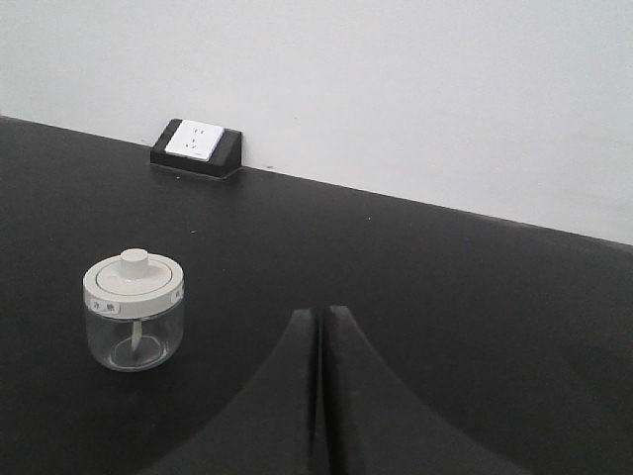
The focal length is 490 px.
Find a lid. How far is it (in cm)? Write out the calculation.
Position in the image: (135, 284)
Endpoints: (131, 248), (135, 318)
Size in pixels = sqrt((135 - 131)**2 + (318 - 248)**2) = 70 px
True size ~ 6.3 cm
Distance from the camera = focal length * true size / size in pixels = 490 * 6.3 / 70 = 44.1 cm
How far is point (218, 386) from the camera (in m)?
0.435
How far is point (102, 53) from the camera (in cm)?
96.0
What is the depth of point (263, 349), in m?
0.486
